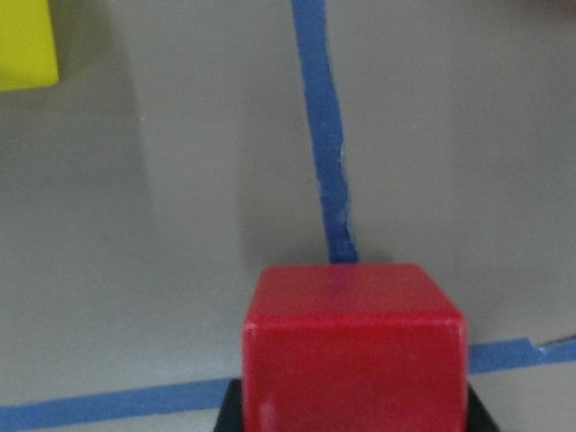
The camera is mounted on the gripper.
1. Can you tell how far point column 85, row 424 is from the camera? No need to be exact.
0.19 meters
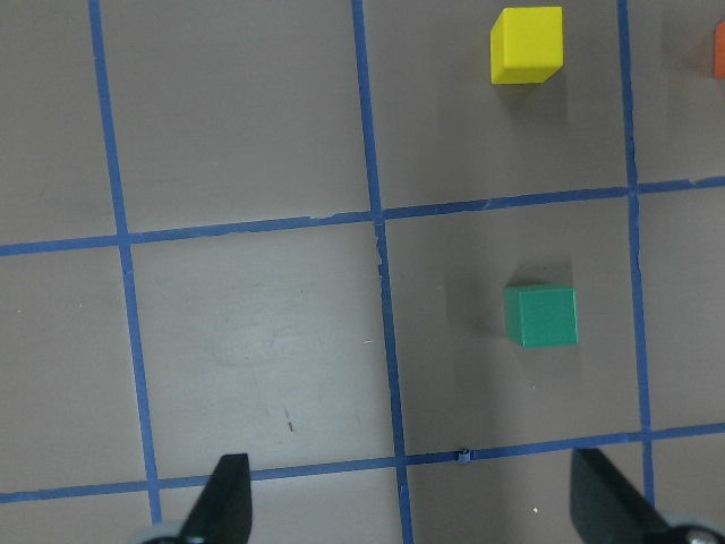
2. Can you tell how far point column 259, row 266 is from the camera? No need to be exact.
0.49 meters
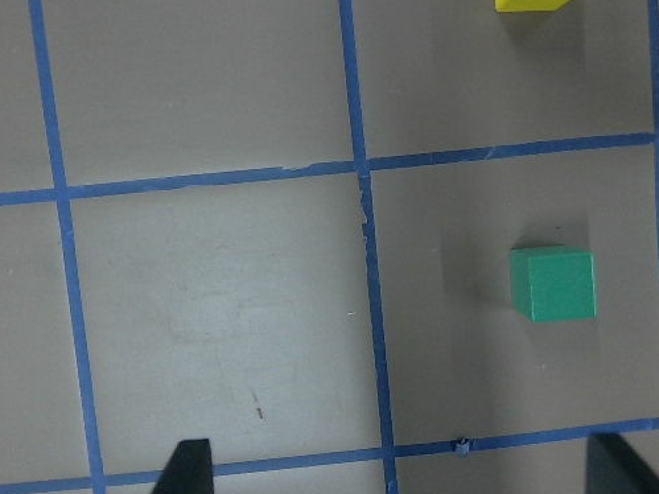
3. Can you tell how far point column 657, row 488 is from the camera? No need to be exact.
0.12 meters
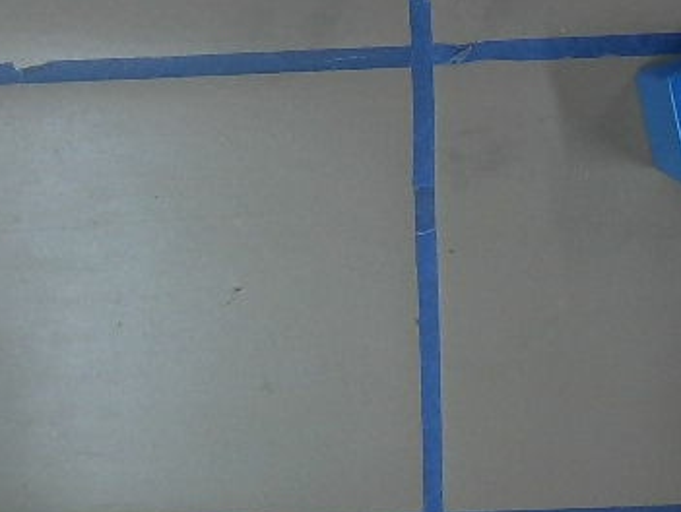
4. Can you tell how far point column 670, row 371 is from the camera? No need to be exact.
0.45 meters
